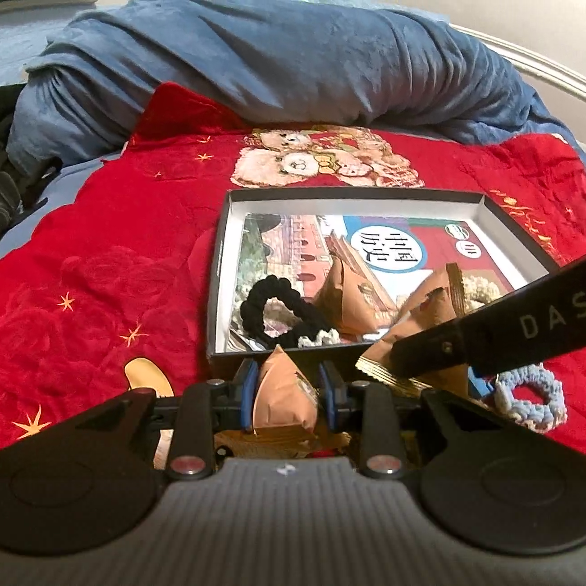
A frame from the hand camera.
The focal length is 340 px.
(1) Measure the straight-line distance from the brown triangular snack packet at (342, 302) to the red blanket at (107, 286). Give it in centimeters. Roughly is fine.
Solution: ~19 cm
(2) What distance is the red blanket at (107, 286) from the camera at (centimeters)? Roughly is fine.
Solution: Maybe 26 cm.
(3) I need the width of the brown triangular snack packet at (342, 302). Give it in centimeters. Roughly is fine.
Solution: I'd say 5 cm.
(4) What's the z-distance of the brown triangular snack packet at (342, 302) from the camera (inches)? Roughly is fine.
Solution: About 9 in.
